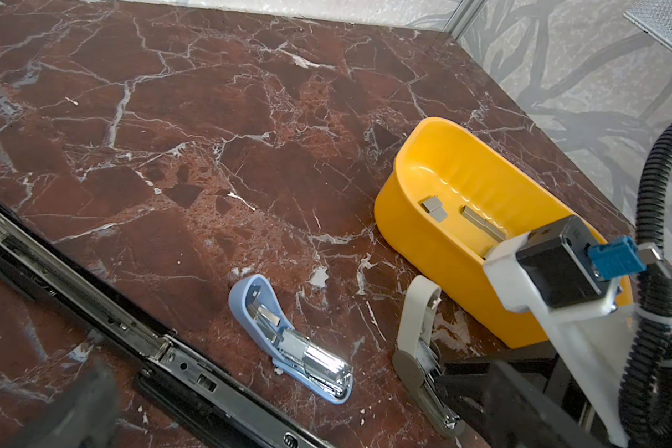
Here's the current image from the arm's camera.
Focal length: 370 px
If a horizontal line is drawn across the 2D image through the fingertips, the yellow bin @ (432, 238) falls above it.
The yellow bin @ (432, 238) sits 0.249 m from the gripper's fingertips.
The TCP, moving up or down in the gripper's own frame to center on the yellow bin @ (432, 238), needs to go 0.101 m down.
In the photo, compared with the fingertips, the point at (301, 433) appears lower.
